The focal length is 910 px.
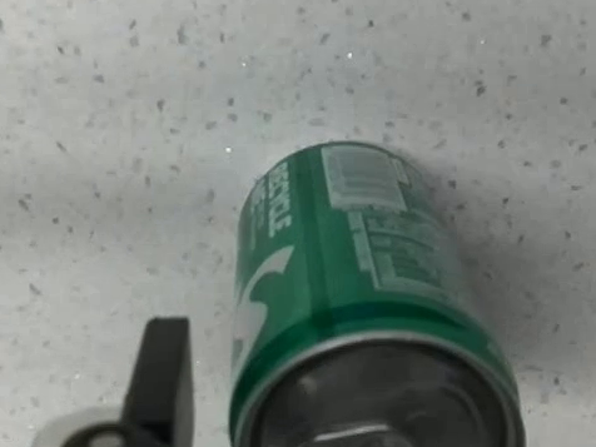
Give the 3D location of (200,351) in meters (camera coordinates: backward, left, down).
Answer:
(-0.284, 0.031, 0.040)

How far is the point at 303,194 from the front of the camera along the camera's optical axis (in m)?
0.22

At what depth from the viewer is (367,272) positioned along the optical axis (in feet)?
0.59

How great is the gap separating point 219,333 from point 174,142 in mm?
64

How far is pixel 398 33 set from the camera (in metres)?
0.24

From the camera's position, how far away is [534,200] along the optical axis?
0.26 metres

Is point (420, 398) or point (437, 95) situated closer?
point (420, 398)

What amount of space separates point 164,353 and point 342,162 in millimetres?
103

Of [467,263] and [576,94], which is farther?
[467,263]

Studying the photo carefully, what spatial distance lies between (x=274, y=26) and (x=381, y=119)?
1.52 inches

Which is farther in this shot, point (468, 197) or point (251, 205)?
point (468, 197)

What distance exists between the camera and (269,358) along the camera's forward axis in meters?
0.17

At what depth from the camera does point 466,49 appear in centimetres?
24.3

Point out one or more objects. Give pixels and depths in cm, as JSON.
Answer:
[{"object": "green can", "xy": [363, 284], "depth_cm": 17.4}]

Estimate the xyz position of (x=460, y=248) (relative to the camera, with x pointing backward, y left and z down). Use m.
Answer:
(-0.269, -0.047, 0.007)

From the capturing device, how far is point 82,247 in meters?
0.27

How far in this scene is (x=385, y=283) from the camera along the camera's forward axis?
0.17 m
